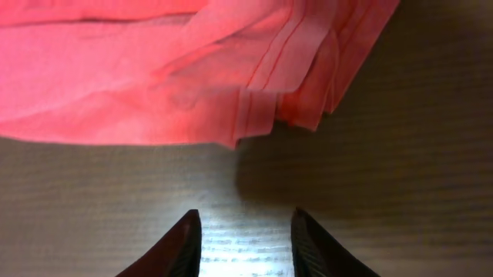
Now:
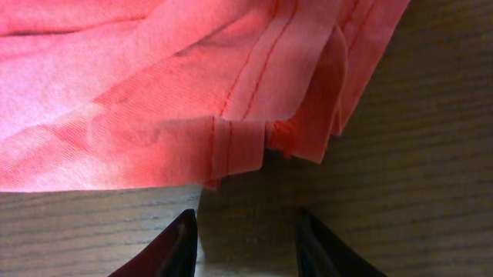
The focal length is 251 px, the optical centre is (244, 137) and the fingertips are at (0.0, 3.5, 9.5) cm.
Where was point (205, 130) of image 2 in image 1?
[231, 99]
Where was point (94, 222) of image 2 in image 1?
[135, 172]
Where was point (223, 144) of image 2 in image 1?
[244, 110]
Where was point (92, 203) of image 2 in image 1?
[135, 156]
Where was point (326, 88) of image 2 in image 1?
[322, 74]
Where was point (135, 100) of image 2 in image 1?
[184, 73]
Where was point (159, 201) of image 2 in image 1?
[189, 158]
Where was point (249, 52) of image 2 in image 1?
[269, 44]
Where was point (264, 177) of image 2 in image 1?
[275, 141]
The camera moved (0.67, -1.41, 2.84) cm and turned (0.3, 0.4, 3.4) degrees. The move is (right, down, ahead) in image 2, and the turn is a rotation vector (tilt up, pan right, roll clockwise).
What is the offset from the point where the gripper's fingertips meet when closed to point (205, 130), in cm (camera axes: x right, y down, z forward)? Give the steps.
Same point in image 1: (231, 99)
Lens distortion: small
With the camera's turn undone = (231, 99) rotated by (-0.3, -0.4, -3.4) degrees = (227, 101)
Shift in y = 101 - 130 = -29 px
Pixels from centre = 101 - 137 = -36 px
Depth = (focal length * move down - pixels from centre * move ahead) / shift = (251 * (-1.41) - (-36) * 2.84) / (-29) = (-353.91 - (-102.24)) / (-29) = -251.67 / (-29) = 8.7 cm
Right of the camera = (x - centre x) * depth / focal length = (205 - 244) * 8.7 / 251 = -1.4 cm
Down from the camera = (y - centre y) * depth / focal length = (130 - 137) * 8.7 / 251 = -0.2 cm
From the fingertips = (right, down, depth) - fingertips = (-1.4, -0.2, 8.7) - (0.0, 3.5, 9.5) = (-1.4, -3.7, -0.8) cm
Between the fingers? no
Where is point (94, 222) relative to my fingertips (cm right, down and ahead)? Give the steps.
Same point in image 1: (135, 172)
Lens distortion: small
With the camera's turn undone = (135, 172) rotated by (-0.3, -0.4, -3.4) degrees = (135, 180)
Shift in y = 180 - 222 = -42 px
Pixels from centre = 180 - 137 = 43 px
Depth = (focal length * move down - pixels from centre * move ahead) / shift = (251 * (-1.41) - 43 * 2.84) / (-42) = (-353.91 - 122.12) / (-42) = -476.03 / (-42) = 11.3 cm
Right of the camera = (x - centre x) * depth / focal length = (94 - 244) * 11.3 / 251 = -6.8 cm
Down from the camera = (y - centre y) * depth / focal length = (222 - 137) * 11.3 / 251 = 3.8 cm
From the fingertips = (right, down, depth) - fingertips = (-6.8, 3.8, 11.3) - (0.0, 3.5, 9.5) = (-6.8, 0.3, 1.8) cm
Between the fingers? no
